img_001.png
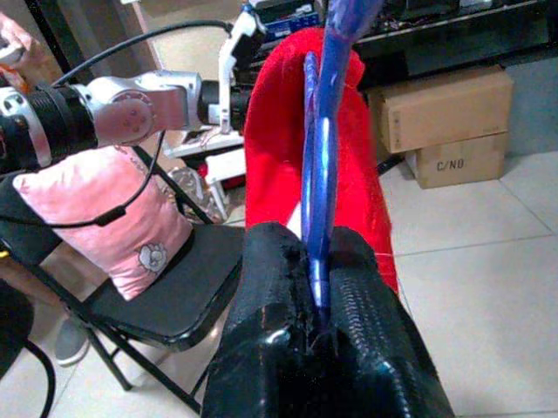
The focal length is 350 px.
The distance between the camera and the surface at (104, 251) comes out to 0.820 m.
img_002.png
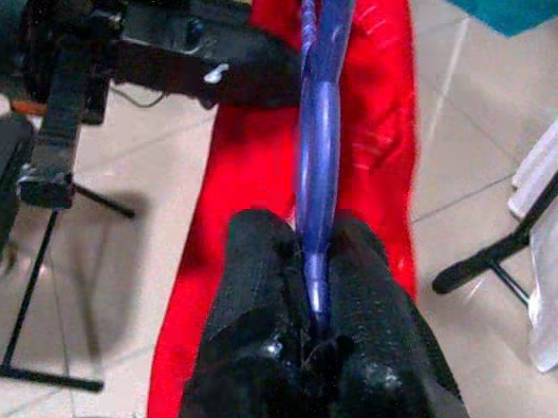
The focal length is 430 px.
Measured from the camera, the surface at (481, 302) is 0.833 m away.
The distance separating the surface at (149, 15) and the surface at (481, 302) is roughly 0.863 m.
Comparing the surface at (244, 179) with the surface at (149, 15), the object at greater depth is the surface at (244, 179).
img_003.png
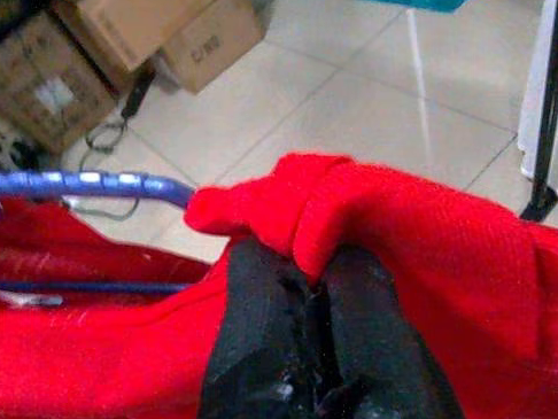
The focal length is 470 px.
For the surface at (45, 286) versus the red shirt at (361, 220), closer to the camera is the red shirt at (361, 220).
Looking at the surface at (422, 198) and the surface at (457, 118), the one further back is the surface at (457, 118).
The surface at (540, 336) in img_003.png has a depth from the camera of 0.111 m.
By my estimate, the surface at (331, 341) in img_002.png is 0.063 m from the camera.
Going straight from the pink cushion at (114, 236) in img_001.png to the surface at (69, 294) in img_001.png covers 0.177 m.
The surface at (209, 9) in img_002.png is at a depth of 0.128 m.
